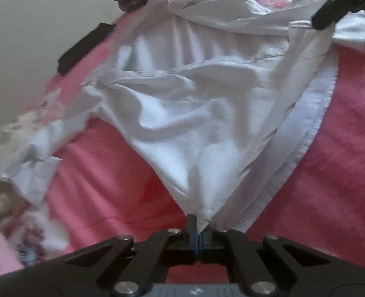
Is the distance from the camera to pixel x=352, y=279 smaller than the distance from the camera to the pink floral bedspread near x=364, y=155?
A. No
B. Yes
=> B.
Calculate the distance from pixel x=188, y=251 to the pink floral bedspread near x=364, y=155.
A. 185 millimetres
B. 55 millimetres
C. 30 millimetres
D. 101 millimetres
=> A.
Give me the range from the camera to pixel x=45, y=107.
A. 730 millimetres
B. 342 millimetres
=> A.
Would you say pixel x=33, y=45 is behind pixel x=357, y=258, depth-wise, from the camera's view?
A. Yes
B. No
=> A.
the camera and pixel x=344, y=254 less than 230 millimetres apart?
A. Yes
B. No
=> A.
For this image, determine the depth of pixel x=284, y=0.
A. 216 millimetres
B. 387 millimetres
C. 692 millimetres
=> B.
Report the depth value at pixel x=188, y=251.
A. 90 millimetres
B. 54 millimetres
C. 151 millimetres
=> A.
